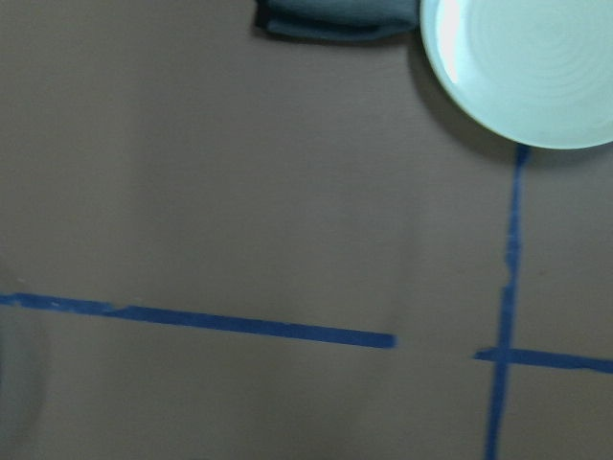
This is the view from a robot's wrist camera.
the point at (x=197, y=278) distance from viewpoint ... 30.4 cm
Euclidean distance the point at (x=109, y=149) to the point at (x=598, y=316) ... 35.5 cm
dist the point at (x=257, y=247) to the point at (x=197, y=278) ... 4.6 cm
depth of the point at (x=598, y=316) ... 29.3 cm
